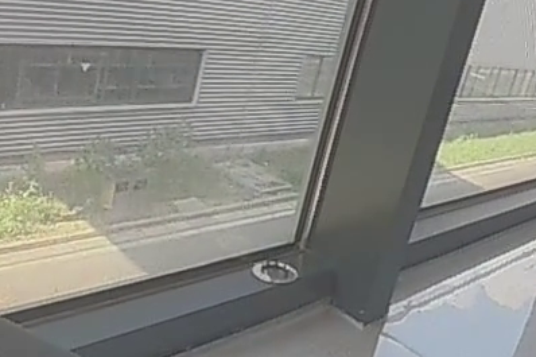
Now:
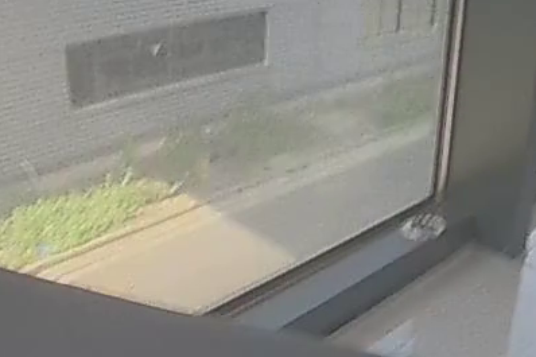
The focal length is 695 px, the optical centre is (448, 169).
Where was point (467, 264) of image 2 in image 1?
[317, 320]
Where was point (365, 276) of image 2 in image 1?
[199, 313]
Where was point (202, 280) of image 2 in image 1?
[14, 280]
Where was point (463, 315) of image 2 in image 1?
out of view
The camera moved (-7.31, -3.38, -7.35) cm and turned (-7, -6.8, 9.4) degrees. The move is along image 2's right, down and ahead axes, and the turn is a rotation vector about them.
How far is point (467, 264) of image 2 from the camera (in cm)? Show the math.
Match in image 1: (317, 320)
Lens distortion: small
Corrected for the turn = (317, 320) rotated by (7, 6.8, -9.4) degrees = (421, 244)
Shift in x = 421 − 467 = -46 px
Pixels from centre = 421 − 448 = -27 px
Depth = (focal length × move right − pixels from centre × move ahead) ÷ shift = (695 × (-7.31) − (-27) × (-7.35)) ÷ (-46) = (-5080.45 − 198.45) ÷ (-46) = -5278.9 ÷ (-46) = 114.8 cm
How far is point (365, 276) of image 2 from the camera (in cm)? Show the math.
Match in image 1: (199, 313)
Lens distortion: too large to triangulate
Depth ≈ 99.4 cm
